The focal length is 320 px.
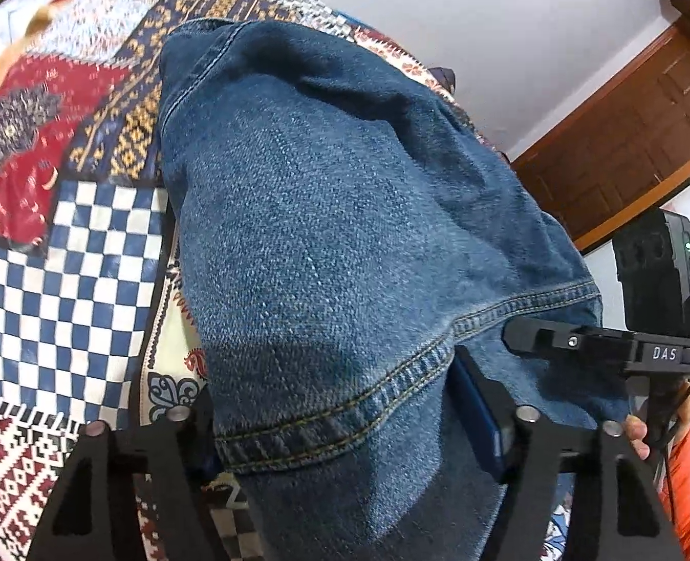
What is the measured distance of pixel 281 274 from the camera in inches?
3.23

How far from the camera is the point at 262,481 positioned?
0.220ft

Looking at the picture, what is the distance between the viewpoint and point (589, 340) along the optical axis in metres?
0.121

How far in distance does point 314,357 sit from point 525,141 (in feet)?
7.950

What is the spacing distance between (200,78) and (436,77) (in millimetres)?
1491

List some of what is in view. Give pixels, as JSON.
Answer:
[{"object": "patchwork bedspread", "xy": [46, 266]}]

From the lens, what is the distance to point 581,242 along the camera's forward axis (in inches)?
41.35

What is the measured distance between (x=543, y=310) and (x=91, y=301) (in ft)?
0.819

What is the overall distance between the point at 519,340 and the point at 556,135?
2242 millimetres

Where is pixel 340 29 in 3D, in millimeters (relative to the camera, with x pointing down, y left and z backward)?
(-392, 11, -379)

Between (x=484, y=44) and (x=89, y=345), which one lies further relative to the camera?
(x=484, y=44)

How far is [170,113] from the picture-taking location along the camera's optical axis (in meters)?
0.116

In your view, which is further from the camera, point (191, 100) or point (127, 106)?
point (127, 106)

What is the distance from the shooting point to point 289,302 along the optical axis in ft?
0.261

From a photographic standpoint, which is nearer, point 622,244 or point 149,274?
point 149,274

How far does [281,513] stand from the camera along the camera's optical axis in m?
0.065

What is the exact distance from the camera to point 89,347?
120 millimetres

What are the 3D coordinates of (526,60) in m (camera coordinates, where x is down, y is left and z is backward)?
(-1.205, -0.999, -1.200)
